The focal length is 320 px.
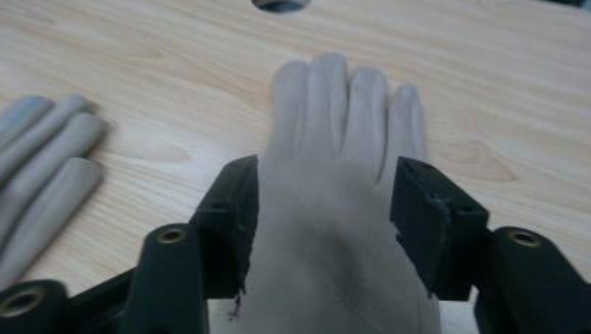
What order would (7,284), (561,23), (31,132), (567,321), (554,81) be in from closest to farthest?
1. (567,321)
2. (7,284)
3. (31,132)
4. (554,81)
5. (561,23)

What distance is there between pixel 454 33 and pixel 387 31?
0.162 ft

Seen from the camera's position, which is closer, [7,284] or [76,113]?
[7,284]

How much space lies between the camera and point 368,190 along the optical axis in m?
0.135

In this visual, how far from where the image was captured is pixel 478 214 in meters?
0.068

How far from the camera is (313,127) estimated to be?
0.166 metres

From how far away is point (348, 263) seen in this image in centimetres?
11.4

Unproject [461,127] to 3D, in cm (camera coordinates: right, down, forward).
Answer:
(9.7, -2.3, 18.4)

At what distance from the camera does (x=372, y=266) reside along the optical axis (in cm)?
11.3

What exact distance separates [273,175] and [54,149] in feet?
0.366

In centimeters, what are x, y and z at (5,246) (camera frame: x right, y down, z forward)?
(-12.4, 3.4, 13.4)

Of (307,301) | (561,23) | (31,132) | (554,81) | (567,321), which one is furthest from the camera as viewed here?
(561,23)

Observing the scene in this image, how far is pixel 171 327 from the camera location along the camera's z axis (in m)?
0.043

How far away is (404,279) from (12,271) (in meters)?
0.160

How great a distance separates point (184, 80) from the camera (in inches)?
8.08

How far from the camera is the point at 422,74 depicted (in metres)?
0.208

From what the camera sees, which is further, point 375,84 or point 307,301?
point 375,84

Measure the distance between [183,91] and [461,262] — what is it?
7.18 inches

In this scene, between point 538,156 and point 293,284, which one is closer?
point 293,284

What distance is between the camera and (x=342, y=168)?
14.4 centimetres

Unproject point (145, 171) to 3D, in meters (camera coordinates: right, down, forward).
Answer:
(-0.080, 0.002, 0.167)

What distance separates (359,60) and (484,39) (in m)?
0.097

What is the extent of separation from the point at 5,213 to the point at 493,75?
11.05 inches
